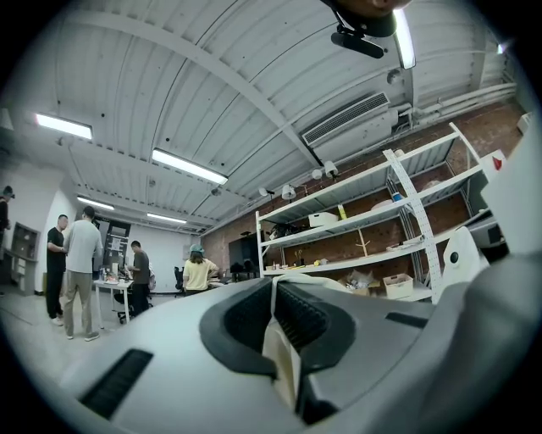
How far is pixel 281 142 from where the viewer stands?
1877 mm

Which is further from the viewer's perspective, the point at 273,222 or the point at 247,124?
the point at 273,222

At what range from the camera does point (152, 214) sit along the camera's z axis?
2.73m

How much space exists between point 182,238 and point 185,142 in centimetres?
444.4

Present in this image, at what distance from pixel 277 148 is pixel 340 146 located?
995 mm

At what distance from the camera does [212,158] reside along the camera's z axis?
198.4 centimetres

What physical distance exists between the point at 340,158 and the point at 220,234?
13.077 feet

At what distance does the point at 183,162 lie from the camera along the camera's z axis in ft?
4.83

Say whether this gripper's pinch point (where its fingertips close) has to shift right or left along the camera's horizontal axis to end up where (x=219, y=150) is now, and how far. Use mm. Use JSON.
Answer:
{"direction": "left", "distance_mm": 838}

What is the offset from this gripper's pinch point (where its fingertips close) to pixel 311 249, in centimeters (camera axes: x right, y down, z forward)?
(65.3, 50.3, 191.4)

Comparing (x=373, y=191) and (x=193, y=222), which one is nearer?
(x=373, y=191)

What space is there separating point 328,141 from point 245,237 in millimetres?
2215

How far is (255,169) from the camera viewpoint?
7.900ft

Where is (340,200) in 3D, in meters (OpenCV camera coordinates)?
(1.013, -0.227, 1.718)

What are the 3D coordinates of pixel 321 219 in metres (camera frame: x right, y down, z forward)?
(0.562, 0.044, 1.375)

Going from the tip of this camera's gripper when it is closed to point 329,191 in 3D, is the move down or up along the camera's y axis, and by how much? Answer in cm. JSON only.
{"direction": "up", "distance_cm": 33.6}

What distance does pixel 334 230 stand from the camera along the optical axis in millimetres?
1629

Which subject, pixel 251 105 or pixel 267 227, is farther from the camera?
pixel 267 227

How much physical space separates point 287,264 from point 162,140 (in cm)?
291.4

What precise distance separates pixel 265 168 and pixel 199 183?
4.635 feet

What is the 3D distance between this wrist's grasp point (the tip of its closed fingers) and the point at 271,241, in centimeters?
170.5

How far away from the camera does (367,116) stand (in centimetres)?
116.4

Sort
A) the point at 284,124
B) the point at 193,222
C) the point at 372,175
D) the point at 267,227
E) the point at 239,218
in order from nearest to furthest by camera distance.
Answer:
1. the point at 372,175
2. the point at 284,124
3. the point at 267,227
4. the point at 239,218
5. the point at 193,222

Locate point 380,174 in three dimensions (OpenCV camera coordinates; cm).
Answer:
(123.5, -47.3, 114.5)

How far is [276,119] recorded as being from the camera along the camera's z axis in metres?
1.33

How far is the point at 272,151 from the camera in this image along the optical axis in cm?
202.2

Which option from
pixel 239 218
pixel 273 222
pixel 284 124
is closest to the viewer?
pixel 284 124
